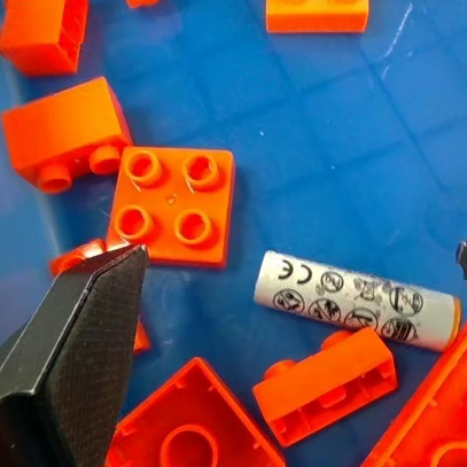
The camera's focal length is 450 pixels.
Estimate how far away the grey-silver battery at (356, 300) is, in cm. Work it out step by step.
True size ≈ 5.0 cm
Edges: (258, 276), (458, 326)
Size in the image = √((458 - 258)² + (326 - 276)²) = 206 px
Depth = focal length · true size / size in the image = 450 · 5.0 / 206 = 10.9 cm
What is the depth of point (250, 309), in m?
0.124
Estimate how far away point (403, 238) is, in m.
0.129
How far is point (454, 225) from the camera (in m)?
0.129
